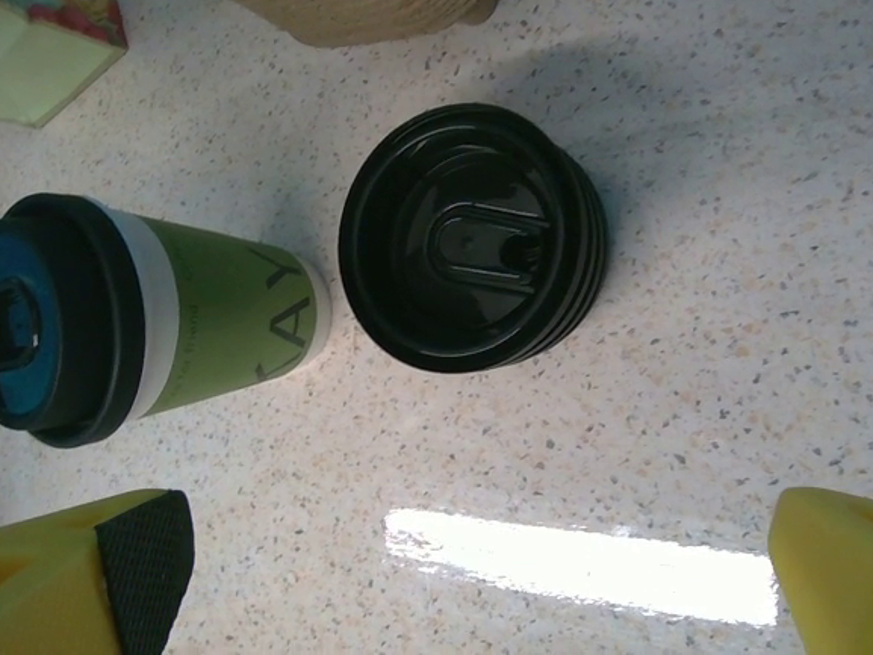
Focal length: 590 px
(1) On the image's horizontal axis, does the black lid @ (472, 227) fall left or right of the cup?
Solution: Right.
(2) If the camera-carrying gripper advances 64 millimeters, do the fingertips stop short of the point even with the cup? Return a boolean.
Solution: True
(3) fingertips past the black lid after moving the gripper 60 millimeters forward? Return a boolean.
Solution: False
